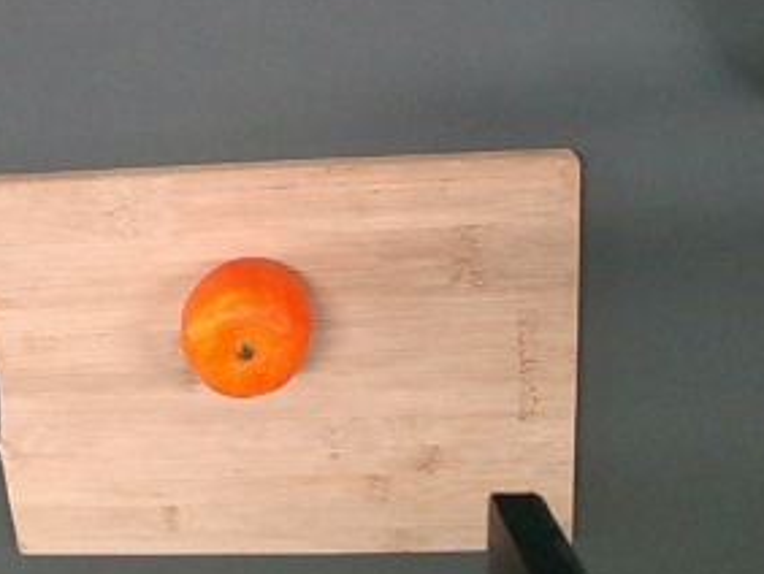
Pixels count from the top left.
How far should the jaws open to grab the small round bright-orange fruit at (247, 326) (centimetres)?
The small round bright-orange fruit at (247, 326): about 6.5 centimetres.
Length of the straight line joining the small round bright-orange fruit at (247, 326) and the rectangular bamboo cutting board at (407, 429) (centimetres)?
roughly 13.3 centimetres
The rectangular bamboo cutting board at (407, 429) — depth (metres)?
It's about 0.589 metres away.
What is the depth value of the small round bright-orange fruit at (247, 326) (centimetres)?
I'd say 51.9 centimetres.
